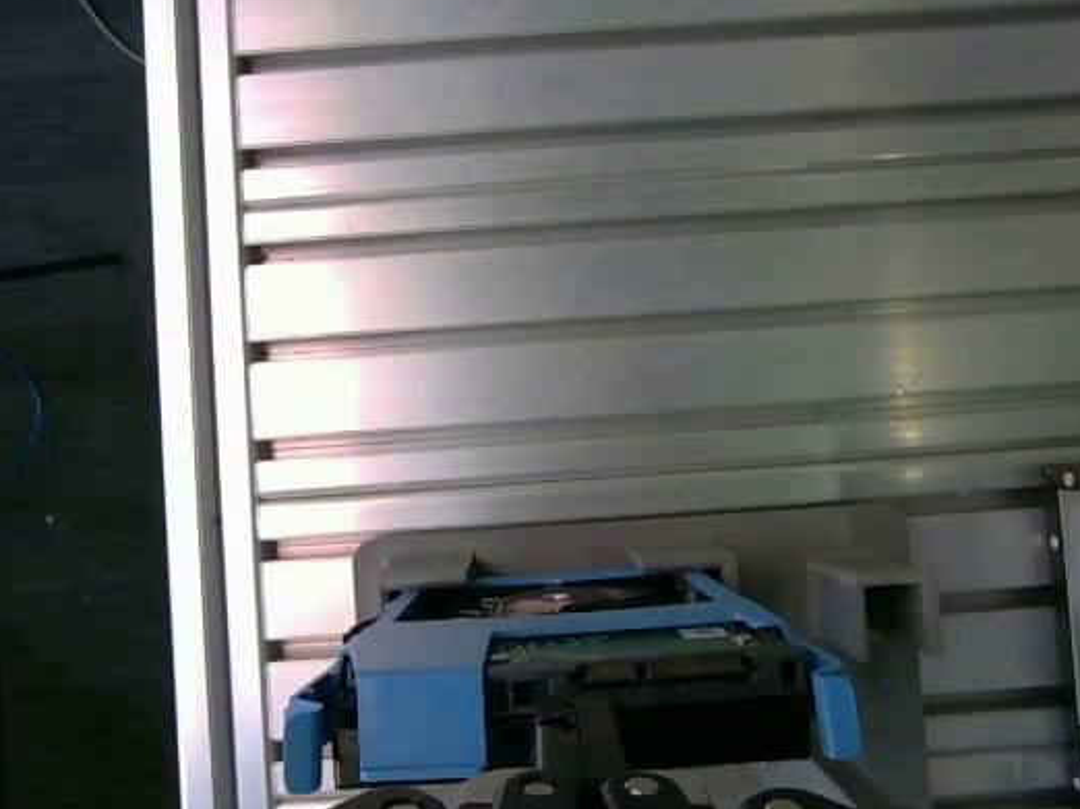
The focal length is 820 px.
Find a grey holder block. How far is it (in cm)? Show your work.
Pixel: (863, 594)
Endpoints: (810, 611), (938, 598)
Apparent size = sqrt((938 - 810)^2 + (611 - 598)^2) = 129 px
Real size: about 4.6 cm
Depth = focal length * real size / apparent size = 820 * 4.6 / 129 = 29.2 cm
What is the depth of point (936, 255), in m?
0.331
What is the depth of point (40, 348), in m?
1.152
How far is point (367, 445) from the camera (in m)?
0.329
